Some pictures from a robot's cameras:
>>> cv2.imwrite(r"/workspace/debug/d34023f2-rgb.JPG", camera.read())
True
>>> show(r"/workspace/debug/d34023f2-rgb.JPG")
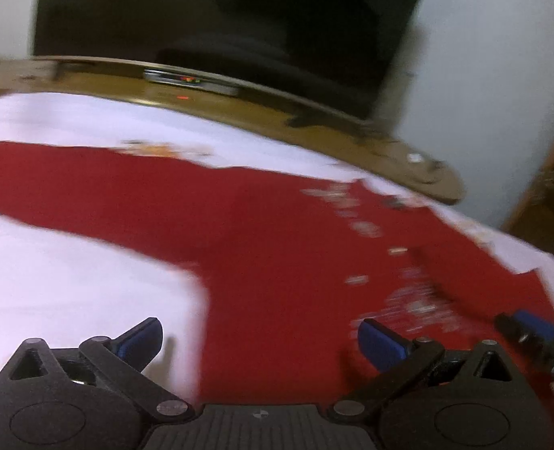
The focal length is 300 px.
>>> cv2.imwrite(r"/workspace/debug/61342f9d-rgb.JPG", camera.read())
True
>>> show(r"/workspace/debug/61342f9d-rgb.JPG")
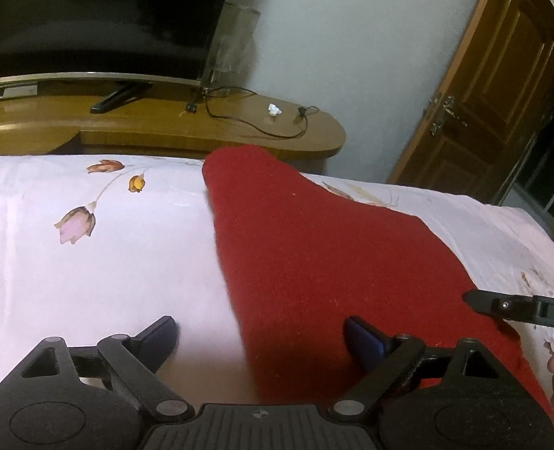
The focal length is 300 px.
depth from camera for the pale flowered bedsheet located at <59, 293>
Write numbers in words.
thirteen centimetres
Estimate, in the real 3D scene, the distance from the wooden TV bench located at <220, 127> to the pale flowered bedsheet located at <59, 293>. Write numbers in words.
fifty-four centimetres
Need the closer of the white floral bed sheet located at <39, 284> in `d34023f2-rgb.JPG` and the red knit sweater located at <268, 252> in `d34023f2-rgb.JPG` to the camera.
the white floral bed sheet
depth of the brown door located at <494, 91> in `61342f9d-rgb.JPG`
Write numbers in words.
one hundred five centimetres
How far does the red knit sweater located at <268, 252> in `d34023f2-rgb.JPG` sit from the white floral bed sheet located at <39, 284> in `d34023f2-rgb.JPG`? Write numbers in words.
seventeen centimetres
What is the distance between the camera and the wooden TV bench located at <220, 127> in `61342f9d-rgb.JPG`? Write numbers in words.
sixty-two centimetres
